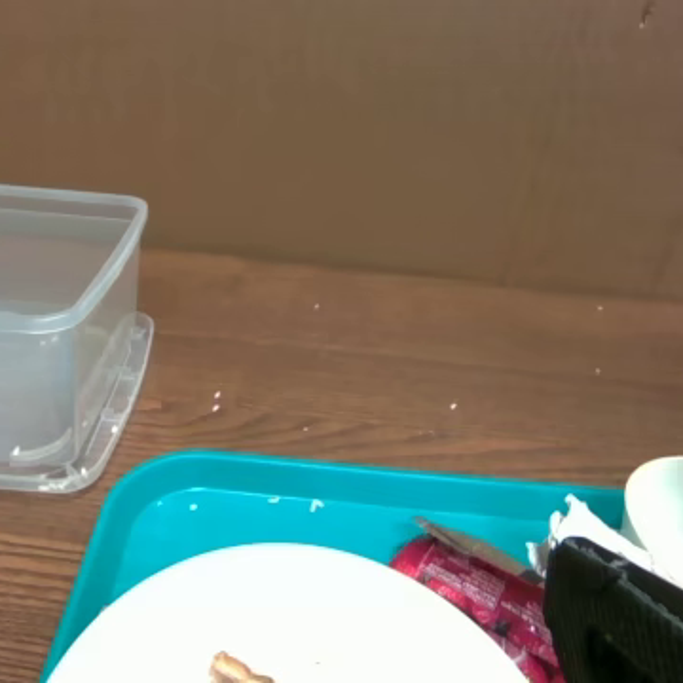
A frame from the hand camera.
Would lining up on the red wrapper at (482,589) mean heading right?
Yep.
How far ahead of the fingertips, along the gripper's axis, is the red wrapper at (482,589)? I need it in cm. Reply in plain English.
Measured along the approach axis, the fingertips are short of the red wrapper at (482,589) by 12.9cm.
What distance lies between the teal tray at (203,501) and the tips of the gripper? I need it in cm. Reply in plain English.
The teal tray at (203,501) lies roughly 24.1cm from the fingertips.
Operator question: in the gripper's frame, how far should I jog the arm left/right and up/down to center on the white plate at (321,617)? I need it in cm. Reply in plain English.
To line the gripper up with the white plate at (321,617) in its own frame, it should move 2.9cm to the right and 14.6cm down.
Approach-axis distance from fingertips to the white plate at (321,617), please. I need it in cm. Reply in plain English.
Projected onto the approach axis, the distance from the fingertips to the white plate at (321,617) comes to 11.2cm.
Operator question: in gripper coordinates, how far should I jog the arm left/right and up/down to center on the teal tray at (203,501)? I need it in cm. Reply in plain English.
Aligning the claw with the teal tray at (203,501) in the gripper frame takes 2.6cm to the left and 14.8cm down.
